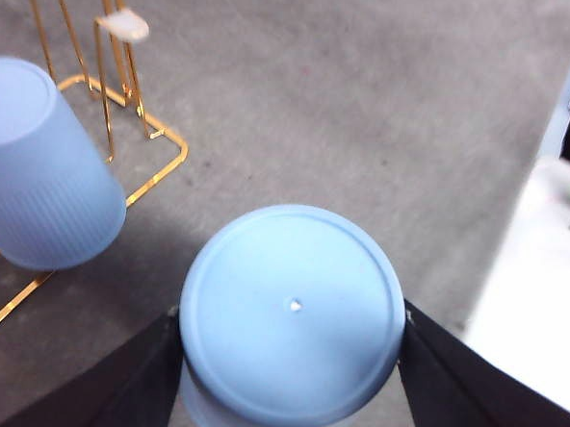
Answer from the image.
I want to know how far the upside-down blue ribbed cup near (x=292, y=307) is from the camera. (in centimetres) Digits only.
10.6

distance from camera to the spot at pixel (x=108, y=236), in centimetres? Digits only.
28.3

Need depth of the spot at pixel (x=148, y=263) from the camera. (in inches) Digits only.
13.0

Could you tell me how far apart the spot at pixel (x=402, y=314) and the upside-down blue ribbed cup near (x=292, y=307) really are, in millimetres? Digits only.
28

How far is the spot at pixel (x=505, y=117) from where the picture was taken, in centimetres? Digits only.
47.4

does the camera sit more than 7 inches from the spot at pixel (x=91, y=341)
yep

